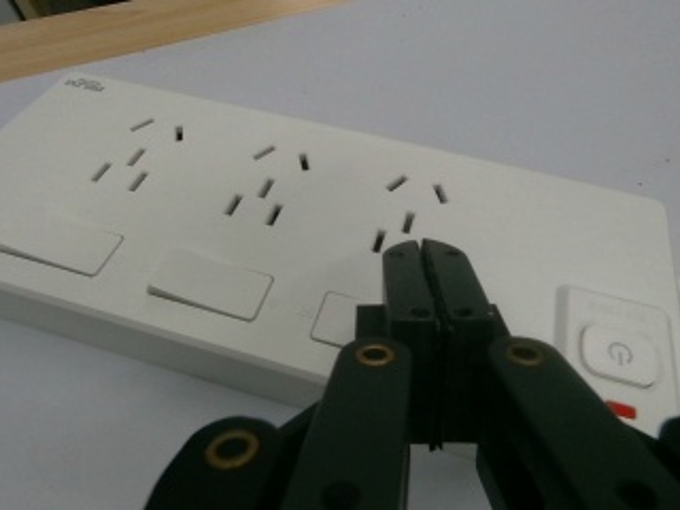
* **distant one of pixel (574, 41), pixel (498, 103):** pixel (574, 41)
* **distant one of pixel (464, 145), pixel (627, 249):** pixel (464, 145)
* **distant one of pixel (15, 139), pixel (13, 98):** pixel (13, 98)
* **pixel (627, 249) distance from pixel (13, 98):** 0.244 meters
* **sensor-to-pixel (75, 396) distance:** 0.130 meters
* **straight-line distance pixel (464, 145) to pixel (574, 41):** 0.112 meters
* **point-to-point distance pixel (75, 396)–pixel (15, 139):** 0.086 meters
